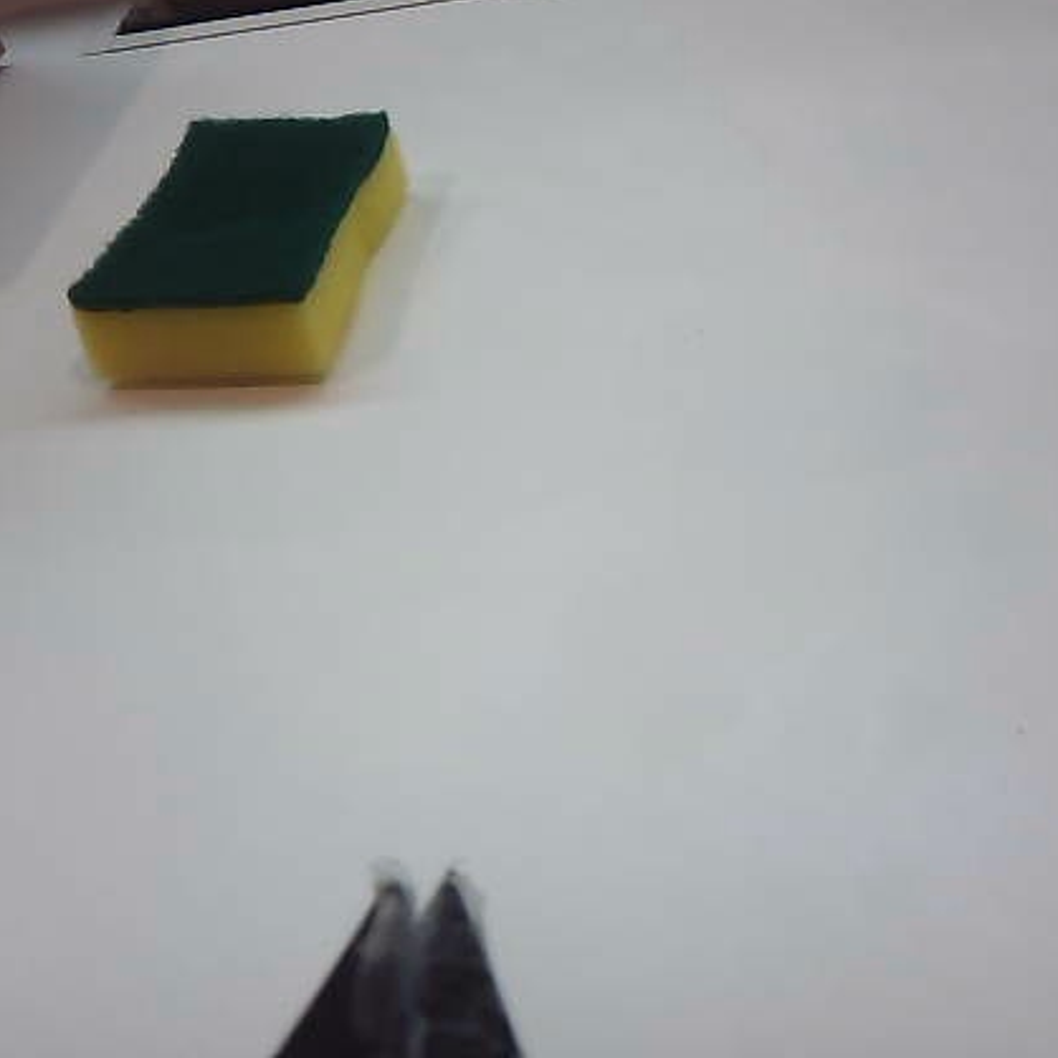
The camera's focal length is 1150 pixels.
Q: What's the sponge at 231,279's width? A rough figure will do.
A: 8 centimetres
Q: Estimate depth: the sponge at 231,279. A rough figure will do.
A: 31 centimetres
